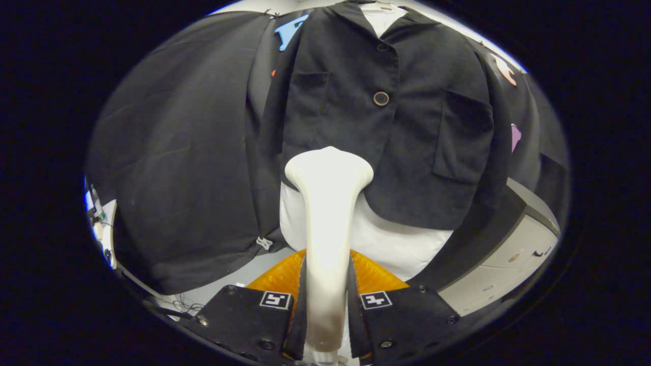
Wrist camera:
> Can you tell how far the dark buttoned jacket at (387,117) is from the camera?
Close to 21.1 cm.
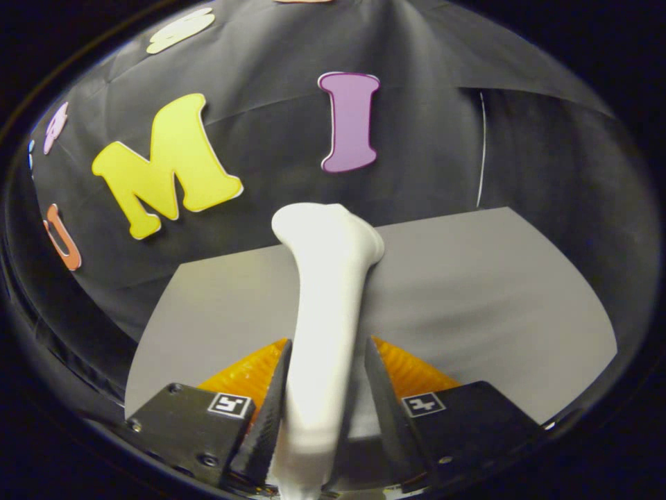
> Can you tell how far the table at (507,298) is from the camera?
Close to 14.3 cm.
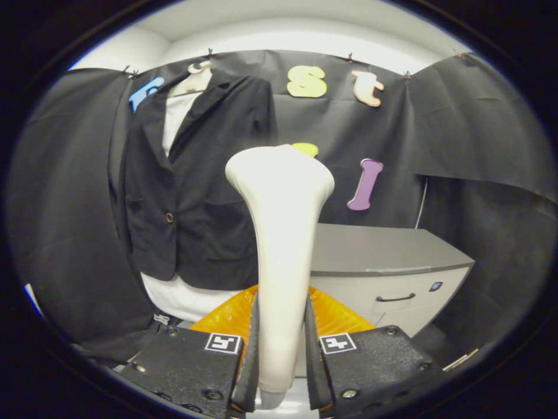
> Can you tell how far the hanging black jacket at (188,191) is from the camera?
Close to 37.6 cm.
